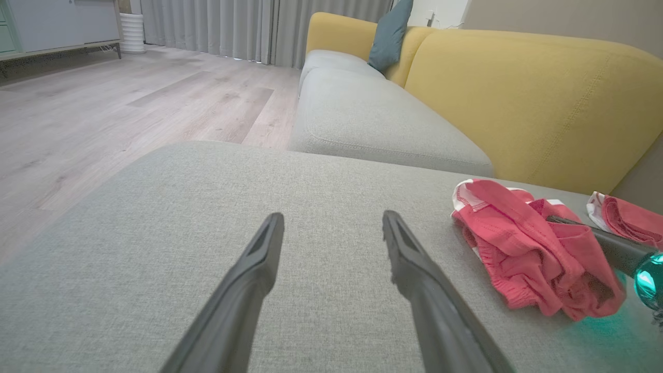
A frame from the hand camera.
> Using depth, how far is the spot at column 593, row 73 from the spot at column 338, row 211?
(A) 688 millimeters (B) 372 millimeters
(A)
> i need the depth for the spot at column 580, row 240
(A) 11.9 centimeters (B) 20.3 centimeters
(B)
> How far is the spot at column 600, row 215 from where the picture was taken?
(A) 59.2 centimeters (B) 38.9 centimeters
(B)
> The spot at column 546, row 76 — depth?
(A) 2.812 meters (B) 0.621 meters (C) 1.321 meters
(B)
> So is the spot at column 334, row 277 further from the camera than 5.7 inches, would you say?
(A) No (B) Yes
(B)
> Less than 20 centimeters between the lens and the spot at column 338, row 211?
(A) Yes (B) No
(B)
